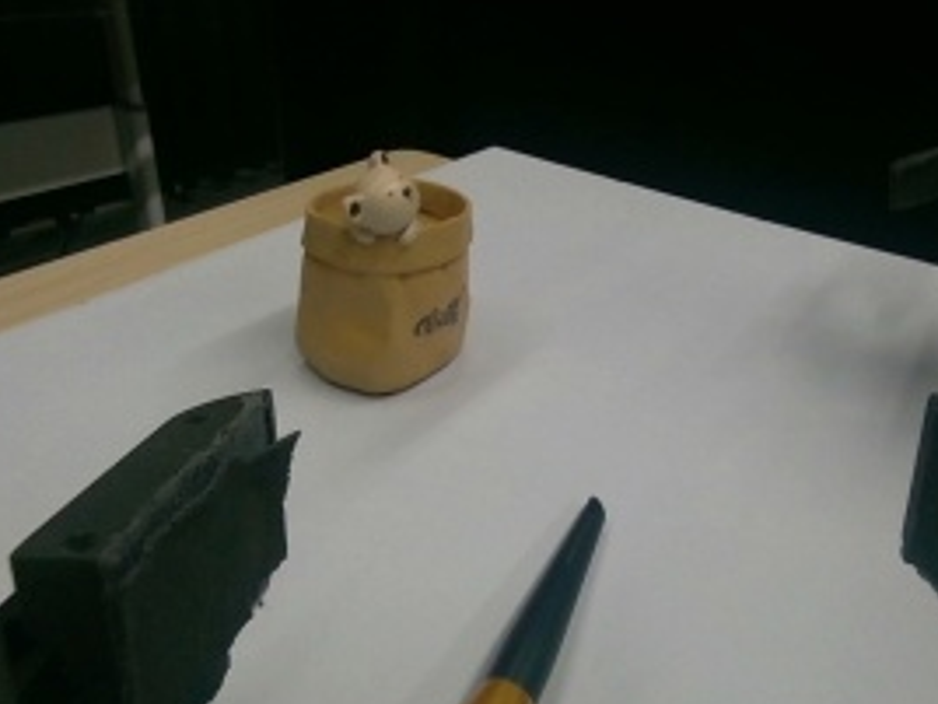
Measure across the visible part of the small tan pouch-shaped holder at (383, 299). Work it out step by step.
Actual size ≈ 7.3 cm
Edge pixels: (301, 281), (465, 288)
Apparent size = √((465 - 301)² + (288 - 281)²) = 164 px
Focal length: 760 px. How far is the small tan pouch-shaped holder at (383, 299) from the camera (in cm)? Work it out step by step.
Distance from the camera = focal length × actual size / apparent size = 760 × 7.3 / 164 = 33.8 cm
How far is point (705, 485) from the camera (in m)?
0.321
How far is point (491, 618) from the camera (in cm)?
25.2
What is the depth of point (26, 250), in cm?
185.1
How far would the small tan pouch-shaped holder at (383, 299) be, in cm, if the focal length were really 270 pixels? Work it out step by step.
Distance from the camera = focal length × actual size / apparent size = 270 × 7.3 / 164 = 12.0 cm
